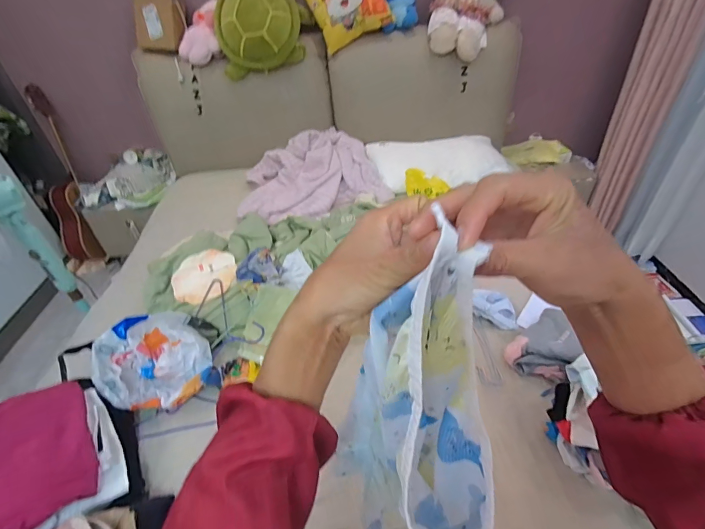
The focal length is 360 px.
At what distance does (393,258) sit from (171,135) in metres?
2.096

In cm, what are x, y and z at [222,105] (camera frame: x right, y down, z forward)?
(-67.7, -83.0, 187.2)

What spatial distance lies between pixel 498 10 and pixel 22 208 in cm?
222.7

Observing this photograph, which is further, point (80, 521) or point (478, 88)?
point (478, 88)

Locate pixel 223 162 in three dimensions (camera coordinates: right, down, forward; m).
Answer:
(-0.723, -0.572, 2.017)

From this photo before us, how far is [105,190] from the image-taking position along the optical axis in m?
2.173

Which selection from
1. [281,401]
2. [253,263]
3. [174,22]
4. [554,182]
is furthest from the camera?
[174,22]

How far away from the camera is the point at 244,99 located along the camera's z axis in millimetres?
1844

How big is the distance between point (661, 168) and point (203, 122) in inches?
91.63

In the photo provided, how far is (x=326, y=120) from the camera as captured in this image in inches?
77.15

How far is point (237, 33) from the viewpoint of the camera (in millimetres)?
1666

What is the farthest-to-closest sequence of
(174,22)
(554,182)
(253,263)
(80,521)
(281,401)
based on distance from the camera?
(174,22) → (253,263) → (80,521) → (281,401) → (554,182)

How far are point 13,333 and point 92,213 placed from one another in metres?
0.800

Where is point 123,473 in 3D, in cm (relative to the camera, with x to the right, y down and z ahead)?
(-46.8, 42.7, 74.1)

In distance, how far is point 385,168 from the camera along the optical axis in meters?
1.813

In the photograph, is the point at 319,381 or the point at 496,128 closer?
the point at 319,381

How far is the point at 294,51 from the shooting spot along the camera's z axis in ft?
5.596

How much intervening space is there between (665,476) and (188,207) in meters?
1.750

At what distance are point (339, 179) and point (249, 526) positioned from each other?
157.3 centimetres

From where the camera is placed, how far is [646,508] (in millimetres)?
261

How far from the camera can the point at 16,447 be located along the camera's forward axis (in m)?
0.663

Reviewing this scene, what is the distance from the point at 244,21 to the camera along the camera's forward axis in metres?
1.649

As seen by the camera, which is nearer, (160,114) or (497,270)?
(497,270)
